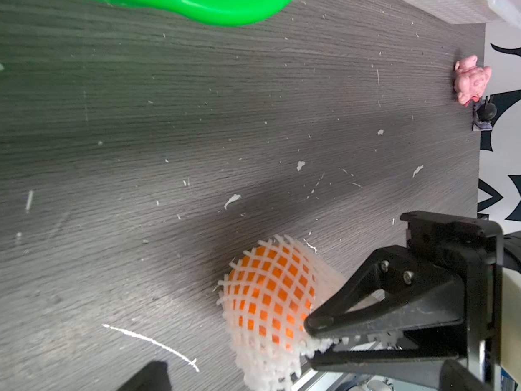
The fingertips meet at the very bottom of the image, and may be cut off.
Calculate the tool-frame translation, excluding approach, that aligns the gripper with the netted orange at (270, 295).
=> Left by 1.7 cm, then down by 3.1 cm
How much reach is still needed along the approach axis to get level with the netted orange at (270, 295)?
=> 7.5 cm
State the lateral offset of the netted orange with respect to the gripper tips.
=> Left by 1.7 cm
